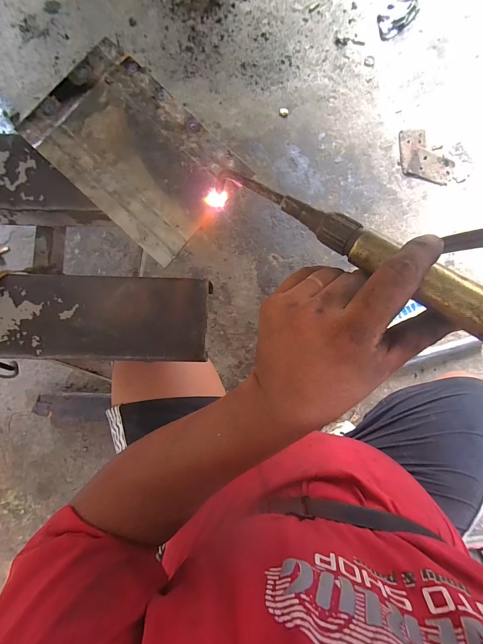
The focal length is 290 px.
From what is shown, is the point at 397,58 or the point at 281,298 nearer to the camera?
the point at 281,298

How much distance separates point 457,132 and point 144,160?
959mm

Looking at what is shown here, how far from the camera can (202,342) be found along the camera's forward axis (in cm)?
33.7

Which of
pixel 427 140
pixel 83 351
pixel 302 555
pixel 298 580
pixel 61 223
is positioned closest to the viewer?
pixel 298 580

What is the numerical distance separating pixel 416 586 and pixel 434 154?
1022 mm

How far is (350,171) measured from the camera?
862 mm

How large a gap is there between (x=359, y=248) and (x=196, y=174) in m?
0.236

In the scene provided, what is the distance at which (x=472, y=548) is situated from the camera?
78.2cm

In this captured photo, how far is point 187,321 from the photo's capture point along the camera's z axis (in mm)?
334

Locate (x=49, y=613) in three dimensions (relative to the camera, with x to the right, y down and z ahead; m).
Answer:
(-0.117, 0.178, 0.177)

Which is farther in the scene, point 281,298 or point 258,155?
point 258,155

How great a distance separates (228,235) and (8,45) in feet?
3.035

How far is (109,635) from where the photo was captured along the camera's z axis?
172mm

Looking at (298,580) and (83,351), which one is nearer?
(298,580)

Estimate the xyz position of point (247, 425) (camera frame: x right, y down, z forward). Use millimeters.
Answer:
(4, 79, 222)

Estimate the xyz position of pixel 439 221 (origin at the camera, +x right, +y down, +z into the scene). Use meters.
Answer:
(0.571, -0.289, 0.836)

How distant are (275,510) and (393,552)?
104 mm

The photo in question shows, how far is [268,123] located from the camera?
877 millimetres

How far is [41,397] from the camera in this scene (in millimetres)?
767

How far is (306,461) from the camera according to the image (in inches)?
13.35

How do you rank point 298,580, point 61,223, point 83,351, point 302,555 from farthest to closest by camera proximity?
point 61,223, point 83,351, point 302,555, point 298,580

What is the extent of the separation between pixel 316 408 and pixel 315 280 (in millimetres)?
87

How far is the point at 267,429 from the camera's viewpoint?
0.215 m
